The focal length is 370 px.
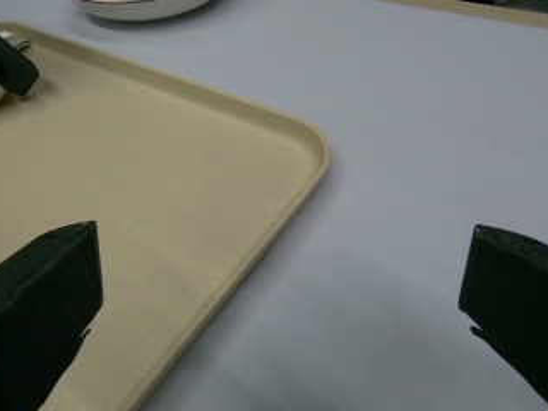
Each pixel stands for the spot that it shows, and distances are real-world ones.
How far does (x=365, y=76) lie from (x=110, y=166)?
0.650 feet

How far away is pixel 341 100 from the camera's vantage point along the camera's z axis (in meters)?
0.269

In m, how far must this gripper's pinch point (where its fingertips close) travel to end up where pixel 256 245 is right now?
0.068

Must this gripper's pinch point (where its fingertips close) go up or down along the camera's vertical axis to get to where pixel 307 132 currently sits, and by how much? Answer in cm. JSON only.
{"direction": "up", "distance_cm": 5.0}

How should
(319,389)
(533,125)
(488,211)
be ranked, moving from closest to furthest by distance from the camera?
(319,389), (488,211), (533,125)

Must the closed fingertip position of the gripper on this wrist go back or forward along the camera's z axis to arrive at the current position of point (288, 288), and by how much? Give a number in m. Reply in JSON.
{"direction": "forward", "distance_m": 0.060}

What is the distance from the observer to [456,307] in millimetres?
167

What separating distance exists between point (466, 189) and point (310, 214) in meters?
0.088

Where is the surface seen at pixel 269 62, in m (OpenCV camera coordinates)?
(-0.004, -0.117, 0.305)

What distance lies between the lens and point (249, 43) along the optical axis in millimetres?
328

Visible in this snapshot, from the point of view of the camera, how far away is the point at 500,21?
34.5 cm

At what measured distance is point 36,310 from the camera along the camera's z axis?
0.062 metres

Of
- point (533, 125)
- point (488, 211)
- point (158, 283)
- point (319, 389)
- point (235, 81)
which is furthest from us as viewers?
point (235, 81)

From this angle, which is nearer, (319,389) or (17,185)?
(319,389)

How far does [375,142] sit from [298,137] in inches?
1.94

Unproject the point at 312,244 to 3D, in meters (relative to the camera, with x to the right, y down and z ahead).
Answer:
(0.019, 0.019, 0.189)

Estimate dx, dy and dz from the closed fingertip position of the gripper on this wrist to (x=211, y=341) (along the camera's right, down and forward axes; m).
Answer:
(-0.026, 0.051, 0.044)

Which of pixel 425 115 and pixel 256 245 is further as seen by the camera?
pixel 425 115

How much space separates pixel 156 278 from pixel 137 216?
0.136ft

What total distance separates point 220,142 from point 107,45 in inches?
7.55

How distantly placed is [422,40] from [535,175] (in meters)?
0.164

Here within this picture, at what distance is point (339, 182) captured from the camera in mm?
217

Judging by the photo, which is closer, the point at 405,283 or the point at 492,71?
the point at 405,283

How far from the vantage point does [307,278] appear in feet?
0.578

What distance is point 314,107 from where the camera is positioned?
0.265 m

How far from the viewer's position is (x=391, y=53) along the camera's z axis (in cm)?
31.1

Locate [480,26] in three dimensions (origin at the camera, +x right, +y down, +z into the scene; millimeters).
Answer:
(179, -156, 339)
